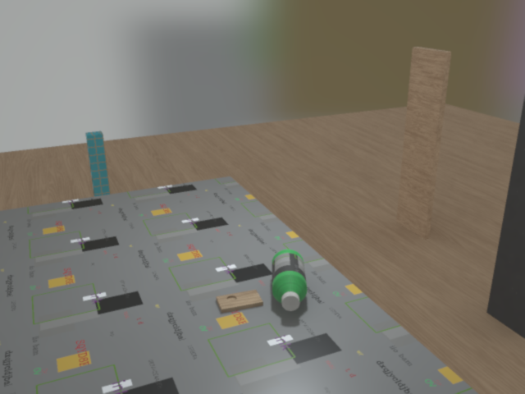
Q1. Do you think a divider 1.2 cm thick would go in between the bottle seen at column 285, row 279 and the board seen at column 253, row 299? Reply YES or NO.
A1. YES

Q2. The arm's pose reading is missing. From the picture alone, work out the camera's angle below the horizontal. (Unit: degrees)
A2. 22°

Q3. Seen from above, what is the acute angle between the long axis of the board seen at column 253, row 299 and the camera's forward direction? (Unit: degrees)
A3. 73°

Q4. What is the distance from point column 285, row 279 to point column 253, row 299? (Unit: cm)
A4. 7.5 cm

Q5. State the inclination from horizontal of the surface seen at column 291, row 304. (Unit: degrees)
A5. 90°

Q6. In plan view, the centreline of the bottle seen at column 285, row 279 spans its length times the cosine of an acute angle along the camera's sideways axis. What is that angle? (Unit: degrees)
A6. 90°

